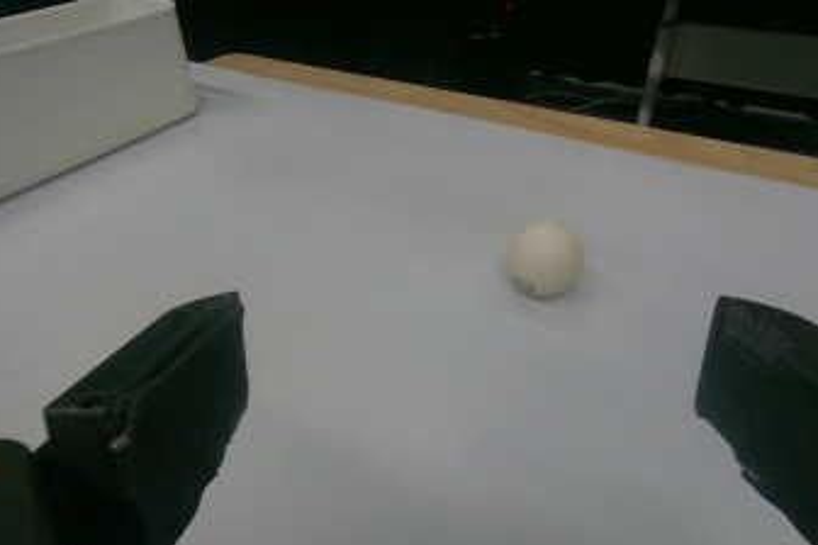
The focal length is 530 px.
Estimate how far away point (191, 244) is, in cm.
34.4
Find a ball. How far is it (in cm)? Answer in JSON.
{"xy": [548, 259], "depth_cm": 27.0}
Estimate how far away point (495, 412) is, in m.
0.24
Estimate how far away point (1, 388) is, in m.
0.26
